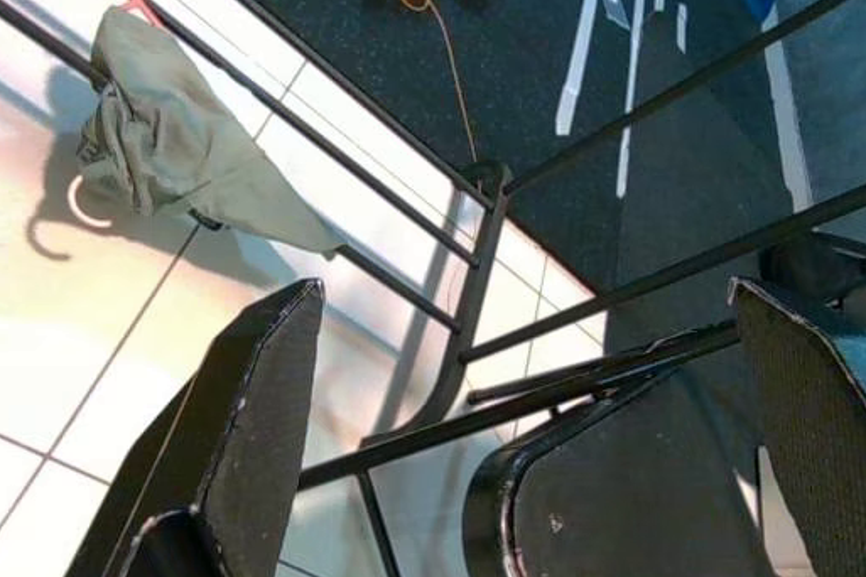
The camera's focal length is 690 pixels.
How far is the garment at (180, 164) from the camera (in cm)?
71.6
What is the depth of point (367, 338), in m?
0.965
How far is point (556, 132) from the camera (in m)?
1.483
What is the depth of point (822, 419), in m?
0.083
